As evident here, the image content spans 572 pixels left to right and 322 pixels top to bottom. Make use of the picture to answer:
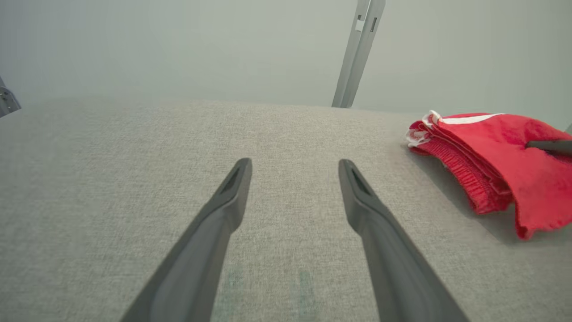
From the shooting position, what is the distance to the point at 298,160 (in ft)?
0.807

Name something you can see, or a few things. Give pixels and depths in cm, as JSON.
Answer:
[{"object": "garment", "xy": [500, 152], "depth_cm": 21.3}, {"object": "metal post", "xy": [357, 53], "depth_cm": 63.2}]

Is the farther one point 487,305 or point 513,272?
point 513,272

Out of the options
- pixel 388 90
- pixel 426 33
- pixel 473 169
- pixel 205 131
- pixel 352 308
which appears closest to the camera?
pixel 352 308

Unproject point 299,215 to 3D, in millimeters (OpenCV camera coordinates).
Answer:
(11, 55, 187)

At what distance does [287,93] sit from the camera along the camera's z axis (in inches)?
26.67

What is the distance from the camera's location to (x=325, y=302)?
5.47 inches

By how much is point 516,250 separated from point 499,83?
0.802 m

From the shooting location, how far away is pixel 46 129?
0.818 ft

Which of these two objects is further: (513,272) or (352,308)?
(513,272)

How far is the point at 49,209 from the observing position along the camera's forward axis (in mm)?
164

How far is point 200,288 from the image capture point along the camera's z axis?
0.187ft

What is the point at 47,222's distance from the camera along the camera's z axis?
155 millimetres

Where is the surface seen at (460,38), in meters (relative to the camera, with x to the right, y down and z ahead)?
(0.512, -0.334, 0.619)

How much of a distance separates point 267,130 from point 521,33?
864 millimetres

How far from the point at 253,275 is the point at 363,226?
10.3cm

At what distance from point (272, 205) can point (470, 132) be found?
0.758 feet

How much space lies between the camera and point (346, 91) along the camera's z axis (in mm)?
697
